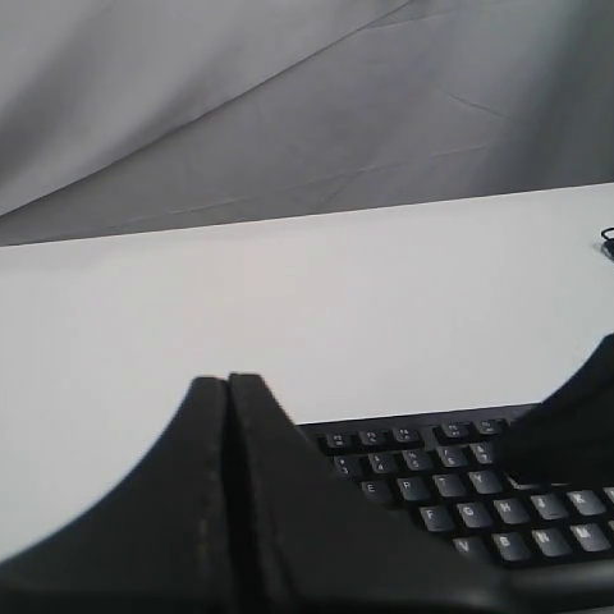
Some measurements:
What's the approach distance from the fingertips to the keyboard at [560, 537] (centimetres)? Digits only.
14.1
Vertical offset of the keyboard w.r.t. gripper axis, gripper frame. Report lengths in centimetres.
15.2 down
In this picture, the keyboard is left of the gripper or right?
right
